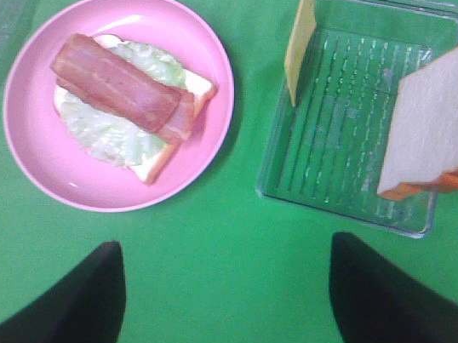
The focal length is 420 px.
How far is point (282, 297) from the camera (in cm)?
35.6
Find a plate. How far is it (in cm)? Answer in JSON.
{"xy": [51, 158], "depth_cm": 39.1}
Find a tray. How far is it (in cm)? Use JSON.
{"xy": [374, 37], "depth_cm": 40.6}
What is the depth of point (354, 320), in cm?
10.2
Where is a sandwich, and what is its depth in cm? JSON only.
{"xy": [128, 101], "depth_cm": 37.7}
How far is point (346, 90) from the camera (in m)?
0.396
